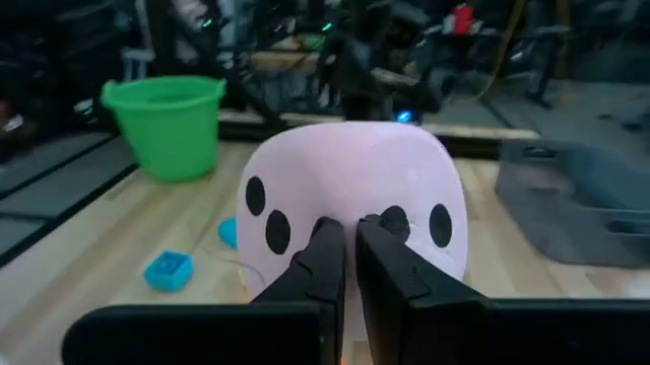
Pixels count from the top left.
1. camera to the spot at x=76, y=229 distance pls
41 centimetres
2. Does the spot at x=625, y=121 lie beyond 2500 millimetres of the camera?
Yes
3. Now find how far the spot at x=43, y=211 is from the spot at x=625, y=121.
470 centimetres
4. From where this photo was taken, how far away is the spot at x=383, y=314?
7 centimetres
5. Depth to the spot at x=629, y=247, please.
35 centimetres
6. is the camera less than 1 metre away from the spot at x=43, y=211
Yes
